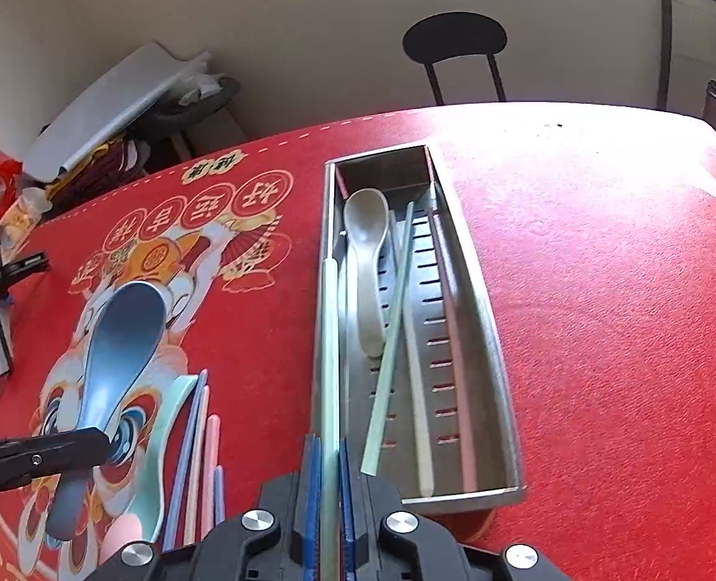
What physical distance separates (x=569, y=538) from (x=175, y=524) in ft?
0.76

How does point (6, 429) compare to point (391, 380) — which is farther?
point (6, 429)

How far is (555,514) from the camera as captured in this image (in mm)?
157

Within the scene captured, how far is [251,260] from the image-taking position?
1.114ft

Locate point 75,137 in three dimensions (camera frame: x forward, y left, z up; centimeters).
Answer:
(77.4, 71.9, 43.9)

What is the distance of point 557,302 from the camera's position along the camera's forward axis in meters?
0.24

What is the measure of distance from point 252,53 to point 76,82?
0.59m

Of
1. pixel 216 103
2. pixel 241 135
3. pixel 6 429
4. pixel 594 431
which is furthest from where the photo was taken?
pixel 241 135

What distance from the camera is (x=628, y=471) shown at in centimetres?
15.8

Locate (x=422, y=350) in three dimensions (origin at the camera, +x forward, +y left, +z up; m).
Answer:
(0.239, -0.040, -0.036)

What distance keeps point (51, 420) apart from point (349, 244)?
0.33 metres

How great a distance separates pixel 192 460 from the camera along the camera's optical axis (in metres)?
0.22

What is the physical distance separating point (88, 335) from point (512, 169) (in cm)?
46.1

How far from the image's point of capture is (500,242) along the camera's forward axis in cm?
28.3

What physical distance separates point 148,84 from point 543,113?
1047 millimetres

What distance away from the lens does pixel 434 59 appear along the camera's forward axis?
2.532 ft

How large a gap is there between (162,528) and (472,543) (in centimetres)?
19.0

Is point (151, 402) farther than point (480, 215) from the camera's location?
No

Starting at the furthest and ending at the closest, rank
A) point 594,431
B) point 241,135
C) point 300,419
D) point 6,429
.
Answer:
point 241,135
point 6,429
point 300,419
point 594,431

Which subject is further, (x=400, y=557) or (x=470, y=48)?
(x=470, y=48)

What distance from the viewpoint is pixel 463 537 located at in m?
0.16

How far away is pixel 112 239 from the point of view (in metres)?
0.46

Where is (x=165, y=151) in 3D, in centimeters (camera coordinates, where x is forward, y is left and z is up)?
(98.0, 53.7, 42.1)
